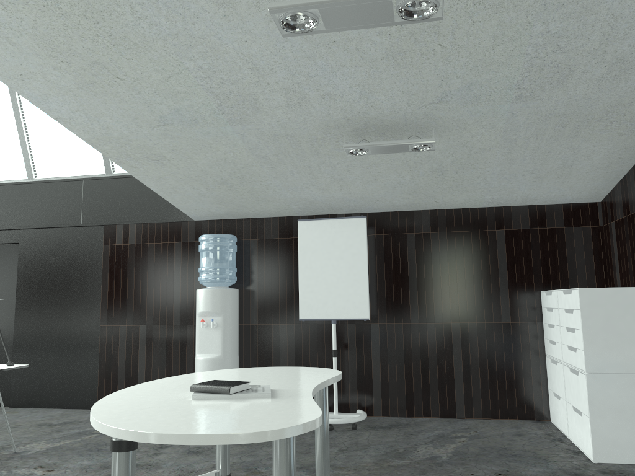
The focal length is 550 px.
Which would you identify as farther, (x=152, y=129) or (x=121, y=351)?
(x=121, y=351)

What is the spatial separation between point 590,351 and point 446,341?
1.62 meters

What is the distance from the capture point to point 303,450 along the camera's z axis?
4144 mm

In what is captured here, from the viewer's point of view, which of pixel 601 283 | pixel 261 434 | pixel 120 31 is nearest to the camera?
pixel 261 434

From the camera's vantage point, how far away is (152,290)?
5.87 metres

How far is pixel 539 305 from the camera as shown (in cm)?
511

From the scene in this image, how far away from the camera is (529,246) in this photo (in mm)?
5190

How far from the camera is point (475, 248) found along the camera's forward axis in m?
5.28

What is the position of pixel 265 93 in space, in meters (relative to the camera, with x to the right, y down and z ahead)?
(-0.32, -0.88, 3.35)

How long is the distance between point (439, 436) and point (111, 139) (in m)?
3.46

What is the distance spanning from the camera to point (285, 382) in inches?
99.0

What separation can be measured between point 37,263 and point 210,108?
3802 millimetres

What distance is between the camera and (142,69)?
311 cm

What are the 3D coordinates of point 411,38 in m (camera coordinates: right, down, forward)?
(0.48, -1.02, 2.82)

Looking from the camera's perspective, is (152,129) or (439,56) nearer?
(439,56)

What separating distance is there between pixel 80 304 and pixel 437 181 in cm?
405

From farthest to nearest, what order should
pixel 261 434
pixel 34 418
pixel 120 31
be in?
pixel 34 418 > pixel 120 31 > pixel 261 434

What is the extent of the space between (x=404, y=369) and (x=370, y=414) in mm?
551

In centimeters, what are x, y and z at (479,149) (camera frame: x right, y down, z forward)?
(120, -65, 406)

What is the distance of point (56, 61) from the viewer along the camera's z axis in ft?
9.99

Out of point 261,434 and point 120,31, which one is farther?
point 120,31

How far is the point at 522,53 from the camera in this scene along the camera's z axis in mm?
2921

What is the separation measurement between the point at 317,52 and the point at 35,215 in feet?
15.3
